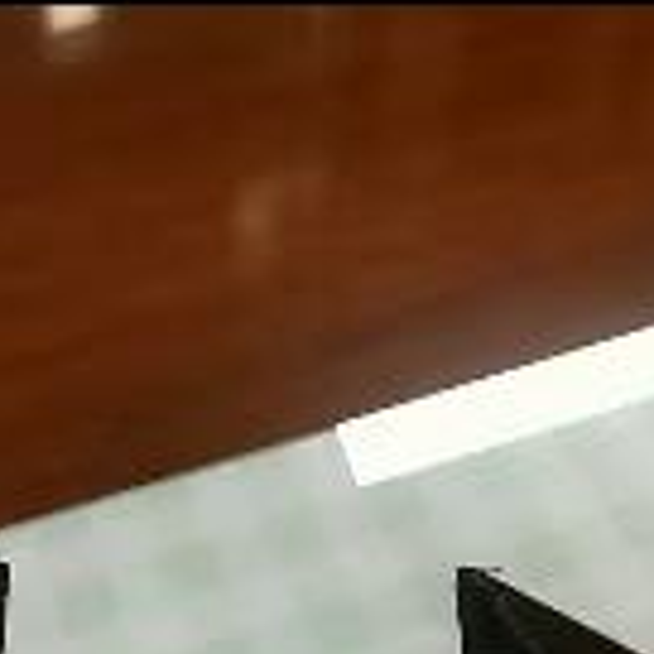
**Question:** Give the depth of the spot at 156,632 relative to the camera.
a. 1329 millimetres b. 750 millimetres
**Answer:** b.

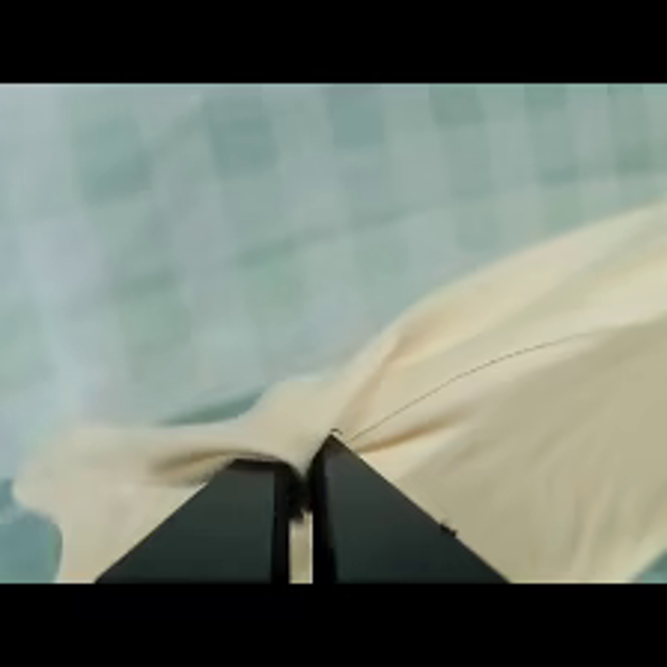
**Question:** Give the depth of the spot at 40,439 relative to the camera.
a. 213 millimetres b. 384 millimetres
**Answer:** b.

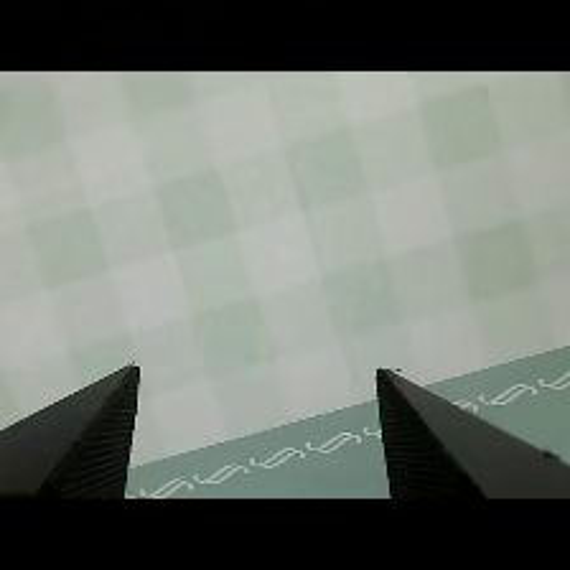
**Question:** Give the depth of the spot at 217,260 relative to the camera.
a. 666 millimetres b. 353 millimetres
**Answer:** b.

